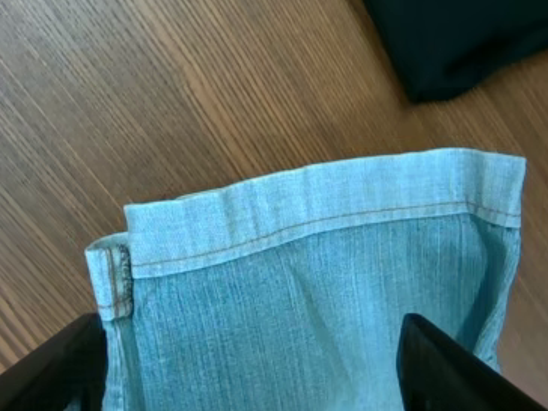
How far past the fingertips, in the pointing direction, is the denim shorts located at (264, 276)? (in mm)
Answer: 108
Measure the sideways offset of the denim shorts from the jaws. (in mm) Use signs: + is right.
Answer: 4
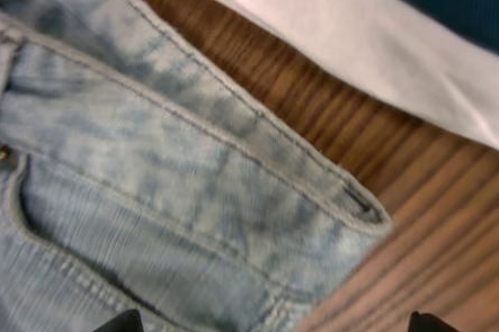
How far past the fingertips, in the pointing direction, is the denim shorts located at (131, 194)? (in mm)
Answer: 41
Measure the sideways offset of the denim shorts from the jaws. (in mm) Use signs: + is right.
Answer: -52
